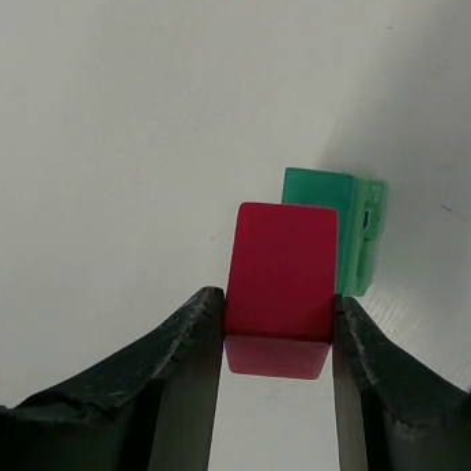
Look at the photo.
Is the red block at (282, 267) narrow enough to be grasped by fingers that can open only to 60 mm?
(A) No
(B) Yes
B

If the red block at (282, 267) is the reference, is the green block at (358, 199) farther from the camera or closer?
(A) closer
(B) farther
B

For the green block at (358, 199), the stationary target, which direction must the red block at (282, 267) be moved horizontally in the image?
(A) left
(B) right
B

